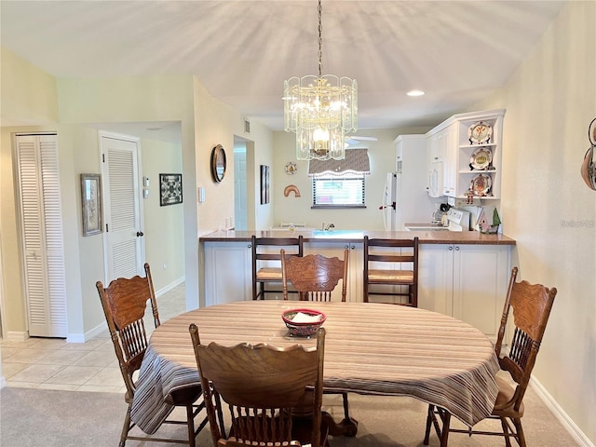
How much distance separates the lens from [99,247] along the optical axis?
4.41 meters

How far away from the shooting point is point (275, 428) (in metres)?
1.59

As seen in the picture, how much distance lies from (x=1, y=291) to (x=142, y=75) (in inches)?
98.4

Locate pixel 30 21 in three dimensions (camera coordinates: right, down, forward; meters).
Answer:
(-1.86, -1.40, 3.00)

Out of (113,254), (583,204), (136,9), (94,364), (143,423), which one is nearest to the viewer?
(143,423)

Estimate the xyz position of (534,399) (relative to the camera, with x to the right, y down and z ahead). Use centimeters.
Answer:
(164, 122, 299)

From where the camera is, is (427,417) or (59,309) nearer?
(427,417)

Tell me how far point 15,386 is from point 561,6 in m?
4.59

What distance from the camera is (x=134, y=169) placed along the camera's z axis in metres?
5.12

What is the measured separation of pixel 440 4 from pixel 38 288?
4271mm

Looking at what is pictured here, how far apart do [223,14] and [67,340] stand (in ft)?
10.8

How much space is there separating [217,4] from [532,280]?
2.96 metres

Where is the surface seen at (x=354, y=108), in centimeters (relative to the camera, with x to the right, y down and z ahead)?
(35, -72, 272)

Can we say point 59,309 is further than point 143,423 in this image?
Yes

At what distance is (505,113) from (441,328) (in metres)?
2.51

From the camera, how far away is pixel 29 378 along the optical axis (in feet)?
11.0

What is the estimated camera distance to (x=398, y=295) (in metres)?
3.78

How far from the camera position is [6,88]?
3.35 m

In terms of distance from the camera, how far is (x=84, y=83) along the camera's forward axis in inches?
153

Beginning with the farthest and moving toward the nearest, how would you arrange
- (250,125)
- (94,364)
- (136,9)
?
(250,125) → (94,364) → (136,9)

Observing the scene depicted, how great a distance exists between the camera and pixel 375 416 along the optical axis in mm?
2773

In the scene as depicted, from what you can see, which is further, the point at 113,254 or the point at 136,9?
the point at 113,254

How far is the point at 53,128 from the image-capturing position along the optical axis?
395 cm
